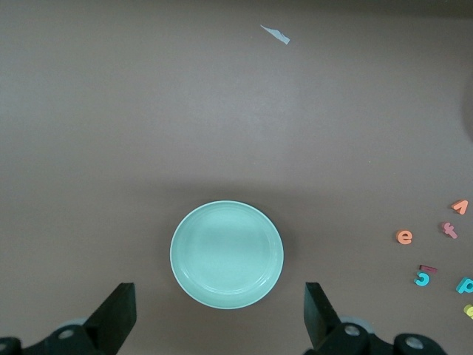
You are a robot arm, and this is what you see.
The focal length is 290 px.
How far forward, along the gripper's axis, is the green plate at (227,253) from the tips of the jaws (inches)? Roughly 13.7 inches.
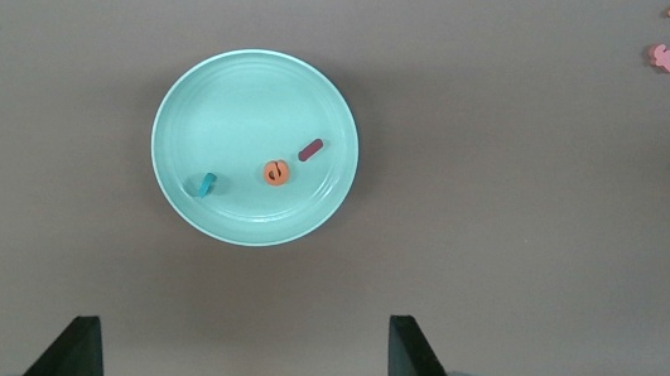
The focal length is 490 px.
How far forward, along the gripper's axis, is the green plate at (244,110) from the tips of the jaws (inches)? Roughly 12.6 inches.
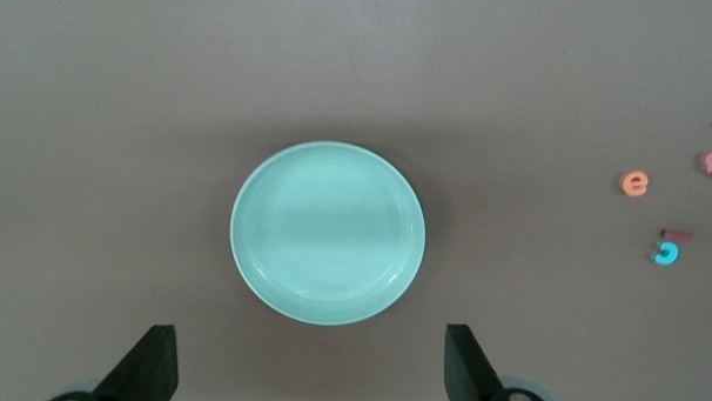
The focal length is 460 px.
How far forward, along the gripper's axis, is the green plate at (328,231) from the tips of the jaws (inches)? Roughly 12.4 inches.
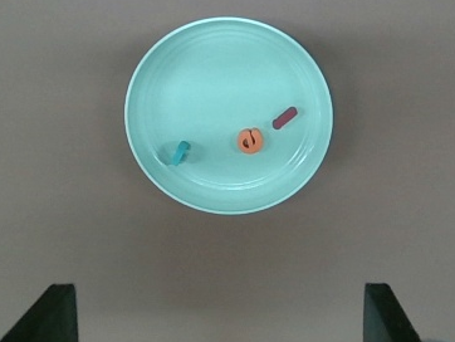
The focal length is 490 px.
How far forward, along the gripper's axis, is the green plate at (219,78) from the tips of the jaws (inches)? Roughly 12.4 inches.
